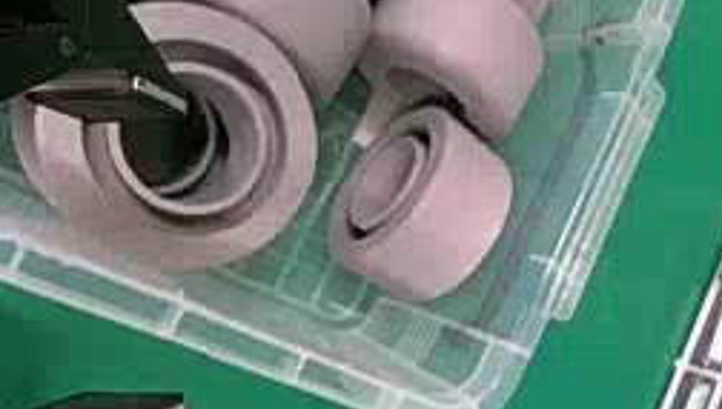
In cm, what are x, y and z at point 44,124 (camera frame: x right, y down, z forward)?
(-10.6, -2.6, 22.8)

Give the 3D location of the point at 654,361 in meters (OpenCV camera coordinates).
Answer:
(0.263, 0.141, 0.516)

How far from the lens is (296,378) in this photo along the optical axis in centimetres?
23.1

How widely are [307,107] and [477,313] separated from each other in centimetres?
13.1

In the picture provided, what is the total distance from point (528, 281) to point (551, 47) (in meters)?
0.157

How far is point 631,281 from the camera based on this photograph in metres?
0.499

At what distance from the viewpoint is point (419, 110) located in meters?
0.350

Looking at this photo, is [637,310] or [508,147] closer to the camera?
[508,147]

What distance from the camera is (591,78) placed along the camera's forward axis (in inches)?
12.67

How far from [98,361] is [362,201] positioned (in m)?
0.163

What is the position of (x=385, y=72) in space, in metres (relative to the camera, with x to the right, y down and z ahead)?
(0.015, -0.072, 0.351)

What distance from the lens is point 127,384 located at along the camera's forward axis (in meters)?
0.347

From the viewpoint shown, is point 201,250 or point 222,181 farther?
point 222,181

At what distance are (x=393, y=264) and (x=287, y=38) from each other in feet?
0.381

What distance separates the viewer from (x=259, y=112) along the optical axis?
0.256m

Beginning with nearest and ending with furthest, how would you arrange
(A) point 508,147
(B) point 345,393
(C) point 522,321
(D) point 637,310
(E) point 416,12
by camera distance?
(B) point 345,393 → (C) point 522,321 → (E) point 416,12 → (A) point 508,147 → (D) point 637,310

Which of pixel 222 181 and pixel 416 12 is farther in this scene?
pixel 416 12

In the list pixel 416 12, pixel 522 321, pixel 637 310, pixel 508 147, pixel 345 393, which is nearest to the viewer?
pixel 345 393

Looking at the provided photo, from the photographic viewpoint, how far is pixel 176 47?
24.7 centimetres

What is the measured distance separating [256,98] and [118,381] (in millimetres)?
186

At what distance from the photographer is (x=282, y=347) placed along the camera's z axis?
0.750 ft

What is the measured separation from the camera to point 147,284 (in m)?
0.210
